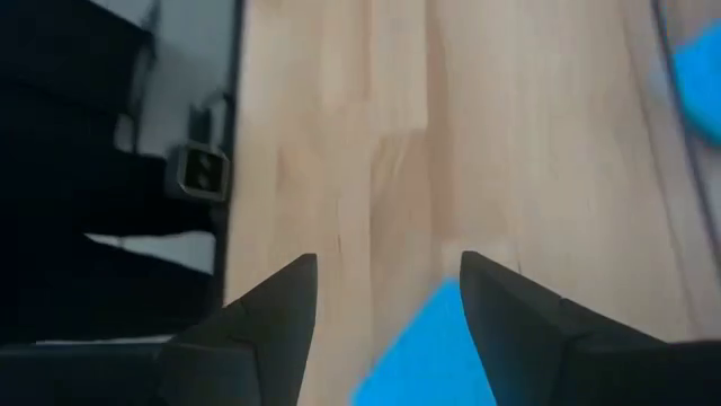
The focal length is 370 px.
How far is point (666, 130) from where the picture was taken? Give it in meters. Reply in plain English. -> Somewhere near 0.183 m.
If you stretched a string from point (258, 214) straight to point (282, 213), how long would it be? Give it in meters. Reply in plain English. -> About 0.028 m, straight-line.
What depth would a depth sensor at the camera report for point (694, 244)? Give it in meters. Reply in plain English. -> The depth is 0.171 m.
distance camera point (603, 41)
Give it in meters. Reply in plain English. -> Around 0.204 m.
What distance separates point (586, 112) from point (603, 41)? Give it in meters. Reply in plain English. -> 0.042 m or so.
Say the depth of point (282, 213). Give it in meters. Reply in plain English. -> Approximately 0.307 m.
